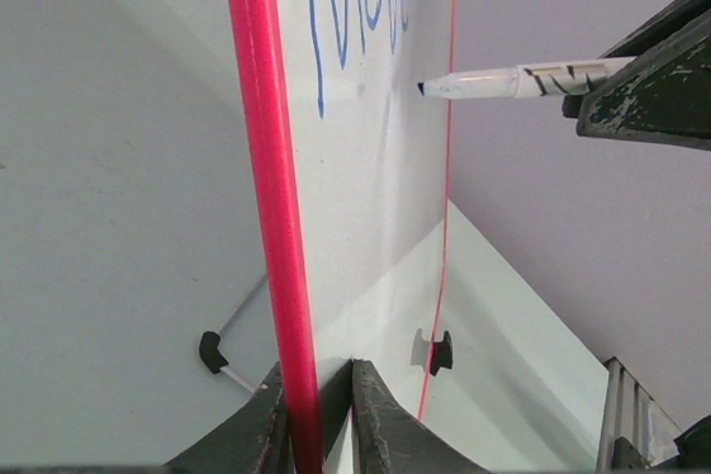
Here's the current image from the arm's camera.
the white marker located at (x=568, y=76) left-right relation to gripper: right
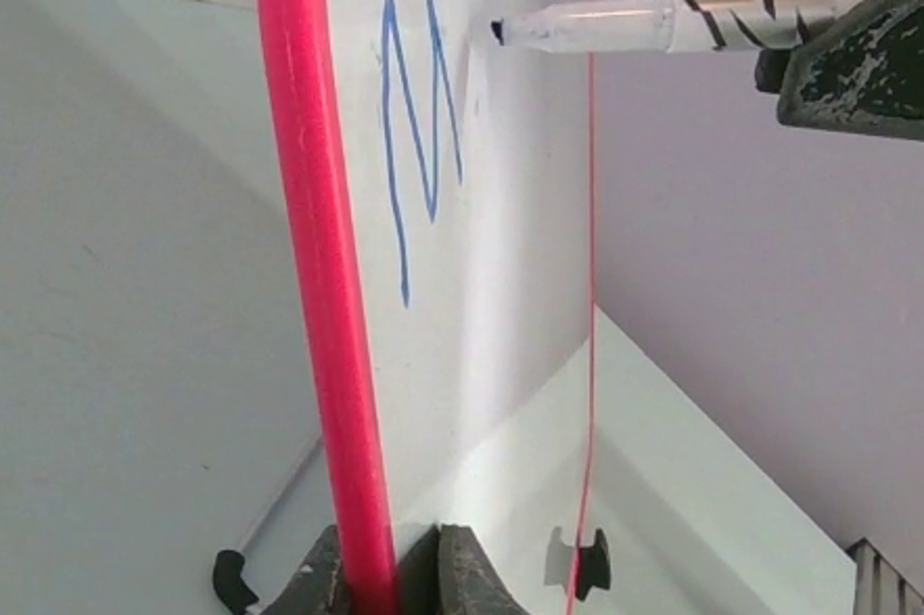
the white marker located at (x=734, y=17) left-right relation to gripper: right
